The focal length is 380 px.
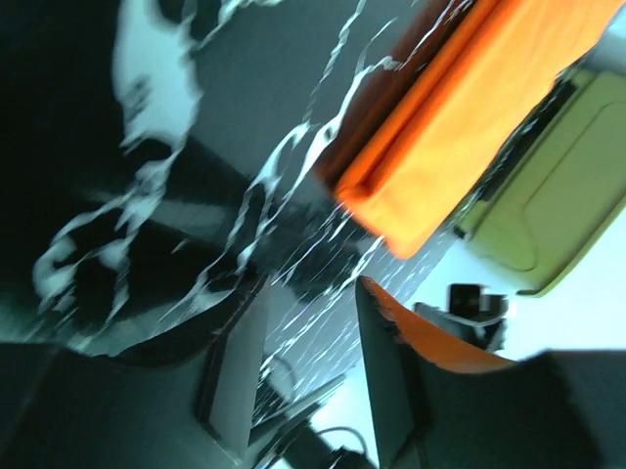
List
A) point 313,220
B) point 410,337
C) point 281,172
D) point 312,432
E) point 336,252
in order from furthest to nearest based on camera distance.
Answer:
point 312,432
point 336,252
point 313,220
point 281,172
point 410,337

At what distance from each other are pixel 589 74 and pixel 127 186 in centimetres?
75.4

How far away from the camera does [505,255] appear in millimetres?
610

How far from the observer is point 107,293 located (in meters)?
0.089

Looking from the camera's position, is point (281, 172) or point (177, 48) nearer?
point (177, 48)

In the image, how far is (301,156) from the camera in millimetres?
118

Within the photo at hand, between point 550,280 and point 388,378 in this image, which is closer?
point 388,378

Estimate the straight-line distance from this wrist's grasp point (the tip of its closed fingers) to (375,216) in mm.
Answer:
48

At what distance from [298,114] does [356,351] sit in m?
0.557

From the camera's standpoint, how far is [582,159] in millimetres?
578

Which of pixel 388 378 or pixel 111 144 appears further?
pixel 388 378

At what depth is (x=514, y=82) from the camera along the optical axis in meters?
0.202

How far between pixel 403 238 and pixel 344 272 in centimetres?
4.3

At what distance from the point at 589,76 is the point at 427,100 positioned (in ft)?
2.092

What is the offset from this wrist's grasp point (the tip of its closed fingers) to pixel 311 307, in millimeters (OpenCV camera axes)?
(0, 23, 85)

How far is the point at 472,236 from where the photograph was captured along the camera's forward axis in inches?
25.37

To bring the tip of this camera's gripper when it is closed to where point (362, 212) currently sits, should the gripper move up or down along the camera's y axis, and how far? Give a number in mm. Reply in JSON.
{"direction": "up", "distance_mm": 30}

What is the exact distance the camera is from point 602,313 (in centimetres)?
75.2

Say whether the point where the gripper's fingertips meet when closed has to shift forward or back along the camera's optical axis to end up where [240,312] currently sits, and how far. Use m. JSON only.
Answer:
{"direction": "back", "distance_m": 0.044}

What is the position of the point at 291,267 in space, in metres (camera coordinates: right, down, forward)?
(-0.010, 0.013, 0.169)

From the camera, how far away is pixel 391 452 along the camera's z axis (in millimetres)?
89

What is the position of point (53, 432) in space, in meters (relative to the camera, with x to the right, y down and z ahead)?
(-0.025, 0.019, 0.036)

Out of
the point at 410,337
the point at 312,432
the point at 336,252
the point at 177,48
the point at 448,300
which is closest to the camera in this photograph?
the point at 177,48

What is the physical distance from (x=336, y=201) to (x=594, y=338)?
82.8 centimetres

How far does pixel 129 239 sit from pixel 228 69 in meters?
0.042

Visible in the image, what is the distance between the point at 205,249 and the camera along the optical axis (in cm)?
10.9

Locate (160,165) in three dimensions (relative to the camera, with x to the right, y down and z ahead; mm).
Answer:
(-32, -15, 78)
